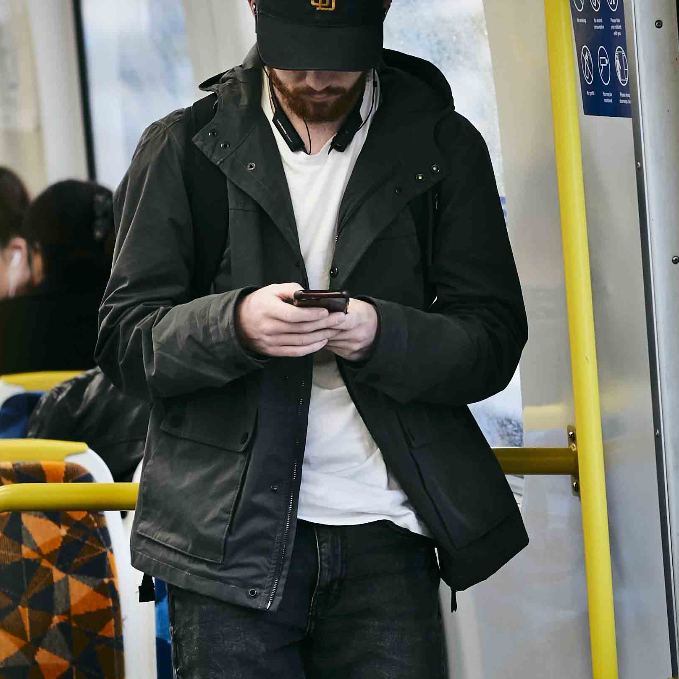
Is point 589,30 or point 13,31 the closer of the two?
point 589,30

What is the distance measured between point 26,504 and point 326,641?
1.96ft

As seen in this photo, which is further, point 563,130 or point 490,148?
point 490,148

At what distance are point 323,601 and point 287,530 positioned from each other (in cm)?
22

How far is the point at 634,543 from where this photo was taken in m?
8.27

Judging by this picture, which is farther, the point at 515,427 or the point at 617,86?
the point at 515,427

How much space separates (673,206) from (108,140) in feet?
27.1

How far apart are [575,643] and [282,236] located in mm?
2530

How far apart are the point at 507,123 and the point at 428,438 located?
254cm

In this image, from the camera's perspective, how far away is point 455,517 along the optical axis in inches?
258

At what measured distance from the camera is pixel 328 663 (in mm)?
6672

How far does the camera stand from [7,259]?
1324cm

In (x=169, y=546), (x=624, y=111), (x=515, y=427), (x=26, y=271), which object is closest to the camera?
(x=169, y=546)

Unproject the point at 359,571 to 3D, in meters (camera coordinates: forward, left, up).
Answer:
(6.55, -0.03, -0.36)

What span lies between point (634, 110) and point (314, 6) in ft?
3.80

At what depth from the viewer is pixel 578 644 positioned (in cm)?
891

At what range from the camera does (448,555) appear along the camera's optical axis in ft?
21.6

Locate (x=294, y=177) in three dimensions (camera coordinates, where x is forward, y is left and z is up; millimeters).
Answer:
(6690, 73, 260)

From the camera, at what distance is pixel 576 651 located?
8929 millimetres

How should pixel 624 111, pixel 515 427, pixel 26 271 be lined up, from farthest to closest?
pixel 26 271 > pixel 515 427 > pixel 624 111

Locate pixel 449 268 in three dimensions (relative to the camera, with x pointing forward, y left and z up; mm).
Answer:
(6794, -181, 115)

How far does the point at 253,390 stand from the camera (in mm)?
6485

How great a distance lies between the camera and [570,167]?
721 cm
